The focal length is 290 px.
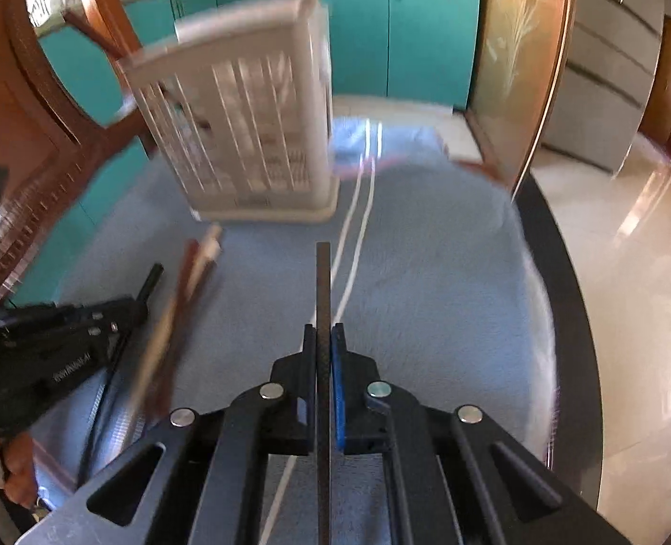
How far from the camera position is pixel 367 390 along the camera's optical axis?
7.9 cm

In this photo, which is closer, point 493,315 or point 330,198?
point 493,315

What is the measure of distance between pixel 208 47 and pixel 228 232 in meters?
0.147

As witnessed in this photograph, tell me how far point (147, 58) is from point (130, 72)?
2.0cm

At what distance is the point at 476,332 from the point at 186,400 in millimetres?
180

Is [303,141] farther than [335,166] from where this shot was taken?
No

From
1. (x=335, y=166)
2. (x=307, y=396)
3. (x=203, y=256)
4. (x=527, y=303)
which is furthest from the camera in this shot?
(x=335, y=166)

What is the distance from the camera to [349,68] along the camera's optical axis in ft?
3.943

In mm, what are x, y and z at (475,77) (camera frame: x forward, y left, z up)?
(1096, -711, 955)

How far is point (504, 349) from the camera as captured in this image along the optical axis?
15.2 centimetres

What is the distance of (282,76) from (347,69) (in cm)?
140.1

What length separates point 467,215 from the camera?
211 millimetres

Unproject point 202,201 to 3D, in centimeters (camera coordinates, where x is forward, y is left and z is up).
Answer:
(23.0, 11.4, 6.1)

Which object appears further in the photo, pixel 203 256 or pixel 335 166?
pixel 335 166

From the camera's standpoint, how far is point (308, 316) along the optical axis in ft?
0.595

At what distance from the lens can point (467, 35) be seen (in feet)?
3.046

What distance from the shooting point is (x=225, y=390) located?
15.4 centimetres

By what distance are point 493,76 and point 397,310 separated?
49.26 inches

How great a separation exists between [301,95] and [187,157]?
4.09 inches

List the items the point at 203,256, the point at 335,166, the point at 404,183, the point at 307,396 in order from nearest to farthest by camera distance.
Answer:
the point at 307,396
the point at 203,256
the point at 404,183
the point at 335,166

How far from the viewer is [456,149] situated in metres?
1.097

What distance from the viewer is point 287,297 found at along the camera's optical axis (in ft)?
0.624

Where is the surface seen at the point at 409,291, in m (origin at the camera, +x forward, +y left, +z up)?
(0.185, -0.048, -0.012)
